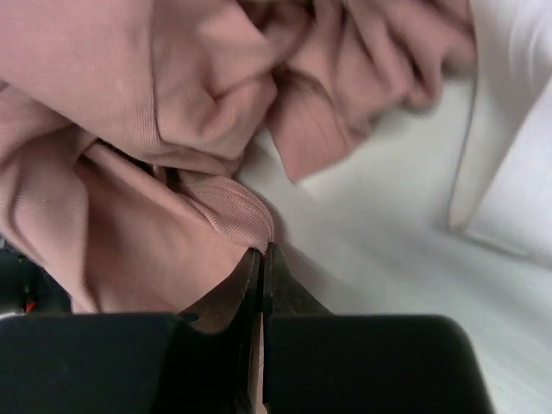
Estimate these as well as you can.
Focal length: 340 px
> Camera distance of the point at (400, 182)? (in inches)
5.3
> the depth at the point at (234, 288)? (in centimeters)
9.5
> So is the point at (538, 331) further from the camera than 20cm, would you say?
No.
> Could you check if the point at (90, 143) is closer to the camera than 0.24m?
Yes.
